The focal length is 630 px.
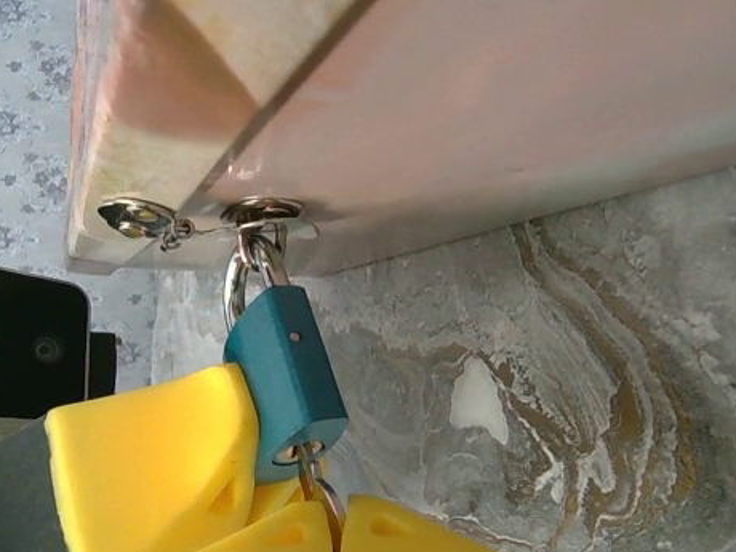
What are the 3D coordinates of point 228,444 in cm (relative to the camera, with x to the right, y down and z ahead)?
(-2.2, 2.6, 9.5)

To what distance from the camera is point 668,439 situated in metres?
0.100

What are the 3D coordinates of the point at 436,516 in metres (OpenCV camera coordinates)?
(0.017, 0.060, 0.156)

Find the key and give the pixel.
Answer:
(319, 485)

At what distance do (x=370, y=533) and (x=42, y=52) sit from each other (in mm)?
696

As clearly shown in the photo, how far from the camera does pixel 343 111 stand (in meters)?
0.066

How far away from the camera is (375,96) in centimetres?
6.3

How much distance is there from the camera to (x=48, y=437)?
0.098 m

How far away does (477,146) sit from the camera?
79 millimetres

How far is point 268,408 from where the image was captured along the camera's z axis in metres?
0.096

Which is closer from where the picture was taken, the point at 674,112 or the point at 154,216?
the point at 674,112

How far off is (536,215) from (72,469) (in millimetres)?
93

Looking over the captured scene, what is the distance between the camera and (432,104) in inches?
2.61

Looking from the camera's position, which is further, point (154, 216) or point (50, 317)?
point (50, 317)

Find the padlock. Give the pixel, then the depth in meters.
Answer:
(285, 368), 0.093 meters

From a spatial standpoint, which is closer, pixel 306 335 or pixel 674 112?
pixel 674 112

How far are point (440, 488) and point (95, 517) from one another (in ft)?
0.294

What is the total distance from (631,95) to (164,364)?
0.523 m

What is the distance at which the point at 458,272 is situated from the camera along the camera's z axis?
0.503 feet
